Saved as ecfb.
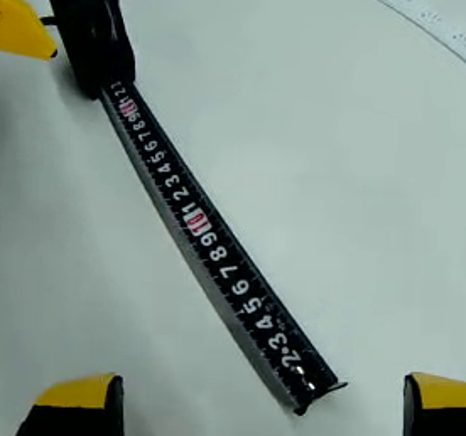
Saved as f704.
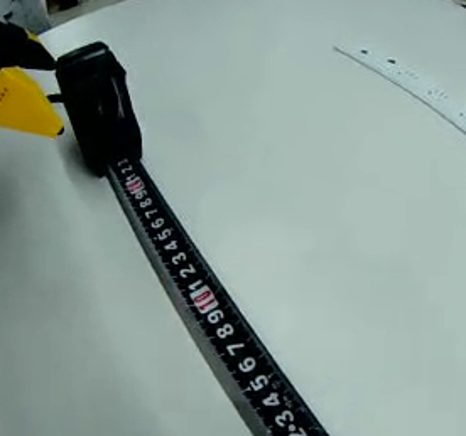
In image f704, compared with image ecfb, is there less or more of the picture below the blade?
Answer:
less
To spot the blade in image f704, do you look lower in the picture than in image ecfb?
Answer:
yes
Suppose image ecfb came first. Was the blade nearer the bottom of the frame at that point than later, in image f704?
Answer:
no
